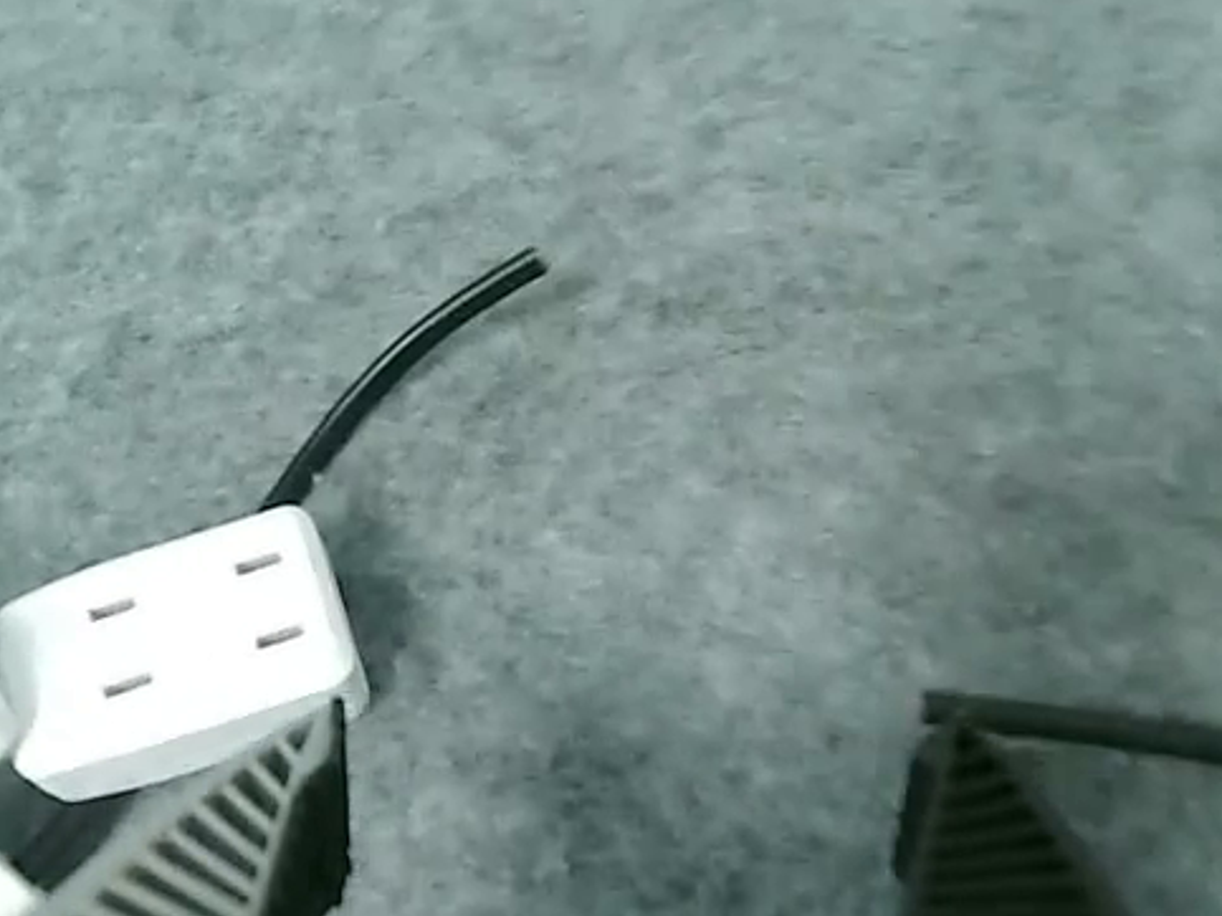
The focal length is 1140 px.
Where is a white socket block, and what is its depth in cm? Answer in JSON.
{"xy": [153, 664], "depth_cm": 14.1}
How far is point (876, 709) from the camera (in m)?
0.148
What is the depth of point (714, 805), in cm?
14.7
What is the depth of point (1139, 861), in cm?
13.7
